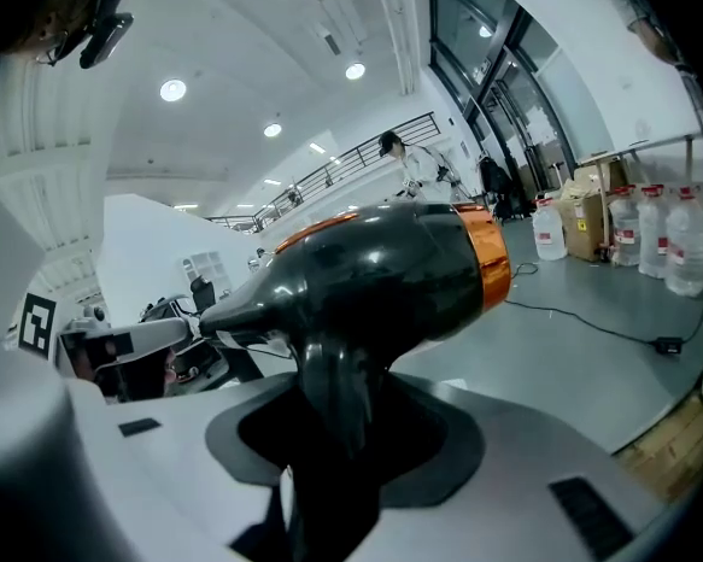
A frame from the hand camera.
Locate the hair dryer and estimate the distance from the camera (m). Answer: x=374, y=281, 0.08 m
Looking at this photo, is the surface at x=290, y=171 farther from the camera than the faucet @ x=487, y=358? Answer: can't see any faucet
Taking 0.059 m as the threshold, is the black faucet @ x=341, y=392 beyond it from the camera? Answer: no black faucet in view
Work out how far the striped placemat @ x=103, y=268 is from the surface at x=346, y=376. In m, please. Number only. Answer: not visible
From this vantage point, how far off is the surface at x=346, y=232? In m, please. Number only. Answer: 0.08
